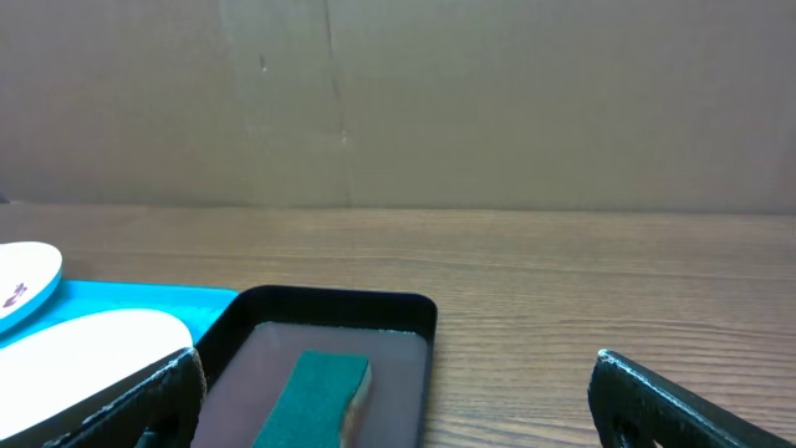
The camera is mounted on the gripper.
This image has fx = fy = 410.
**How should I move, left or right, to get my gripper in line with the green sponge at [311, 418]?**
Confirmed: left.

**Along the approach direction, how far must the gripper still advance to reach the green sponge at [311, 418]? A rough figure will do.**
Around 11 centimetres to go.

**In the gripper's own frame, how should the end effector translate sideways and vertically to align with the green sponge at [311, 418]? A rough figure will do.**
The gripper should go 5 centimetres to the left and 15 centimetres down.

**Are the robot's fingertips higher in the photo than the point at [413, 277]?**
No.

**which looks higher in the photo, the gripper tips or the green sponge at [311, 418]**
In the photo, the gripper tips appear higher than the green sponge at [311, 418].

